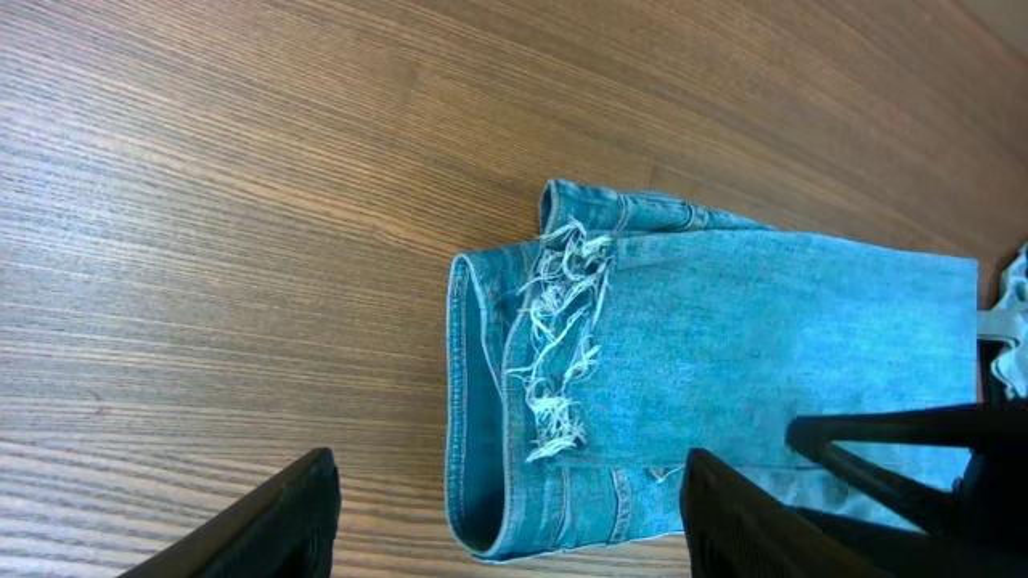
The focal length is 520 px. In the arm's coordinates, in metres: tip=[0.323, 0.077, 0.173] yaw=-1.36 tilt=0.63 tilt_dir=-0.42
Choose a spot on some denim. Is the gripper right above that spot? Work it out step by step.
Denim: pixel (672, 326)
Where the gripper would land: (370, 367)
Gap right in the image ≈ 0.153 m
Gap up in the image ≈ 0.021 m
Image right, in the arm's axes = (cos(yaw), sin(yaw)) = (cos(-1.36), sin(-1.36)) = (0.209, -0.978)
Image up, in the arm's axes = (-sin(yaw), cos(yaw)) = (0.978, 0.209)
Move = gap right · image right + gap up · image up = 0.153 · (0.209, -0.978) + 0.021 · (0.978, 0.209) = (0.053, -0.145) m
New position = tip + move = (0.323, 0.077) + (0.053, -0.145) = (0.376, -0.068) m
Distance to move = √(0.053² + (-0.145)²) = 0.154 m
Lined up (within 0.02 m)? 0.154 ≥ 0.02, so no
